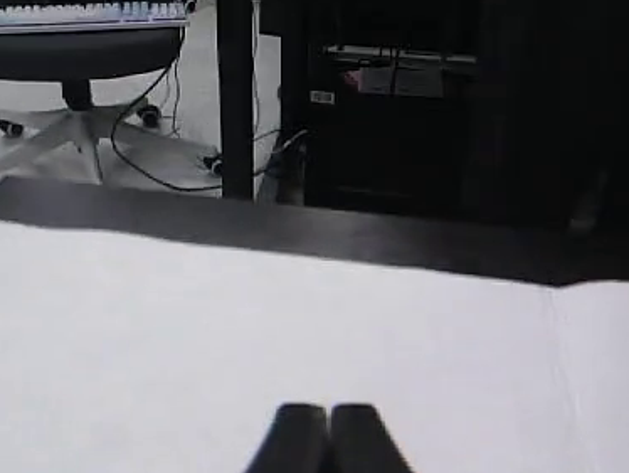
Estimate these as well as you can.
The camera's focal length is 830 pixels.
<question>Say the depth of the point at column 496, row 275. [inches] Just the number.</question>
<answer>19.8</answer>
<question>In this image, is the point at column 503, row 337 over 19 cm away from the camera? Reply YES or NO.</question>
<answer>YES</answer>
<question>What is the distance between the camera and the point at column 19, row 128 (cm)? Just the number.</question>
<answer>194.3</answer>
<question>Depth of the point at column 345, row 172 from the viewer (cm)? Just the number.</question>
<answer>152.6</answer>
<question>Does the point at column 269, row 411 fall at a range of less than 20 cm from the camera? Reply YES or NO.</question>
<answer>NO</answer>
